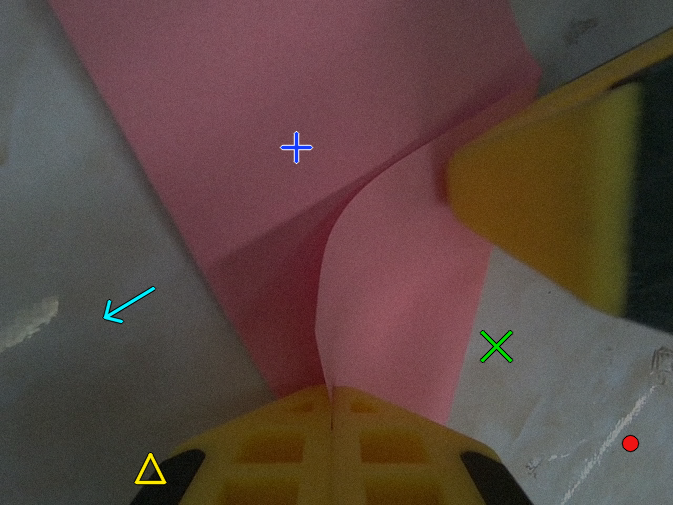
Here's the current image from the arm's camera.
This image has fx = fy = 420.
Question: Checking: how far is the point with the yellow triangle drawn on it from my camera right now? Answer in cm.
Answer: 8.2 cm

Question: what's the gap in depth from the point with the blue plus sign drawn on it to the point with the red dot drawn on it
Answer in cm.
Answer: 5.3 cm

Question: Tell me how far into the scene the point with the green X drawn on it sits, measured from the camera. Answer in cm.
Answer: 11.3 cm

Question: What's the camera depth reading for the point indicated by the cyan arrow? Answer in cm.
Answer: 7.6 cm

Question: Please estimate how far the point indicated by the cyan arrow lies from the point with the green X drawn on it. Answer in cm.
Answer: 9.6 cm

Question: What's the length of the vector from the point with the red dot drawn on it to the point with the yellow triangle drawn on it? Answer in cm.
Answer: 15.1 cm

